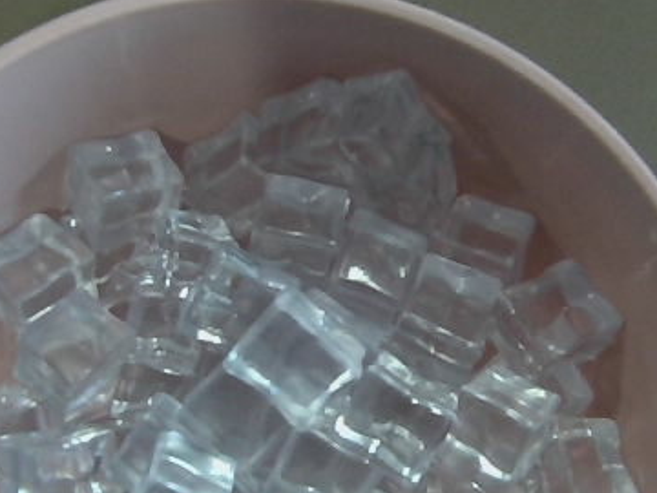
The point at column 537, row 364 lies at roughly 8 inches from the camera.
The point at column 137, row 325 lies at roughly 9 inches from the camera.
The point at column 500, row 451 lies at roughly 8 inches from the camera.
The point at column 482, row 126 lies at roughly 8 inches from the camera.
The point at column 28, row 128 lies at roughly 8 inches from the camera.
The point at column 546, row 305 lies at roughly 8 inches from the camera.
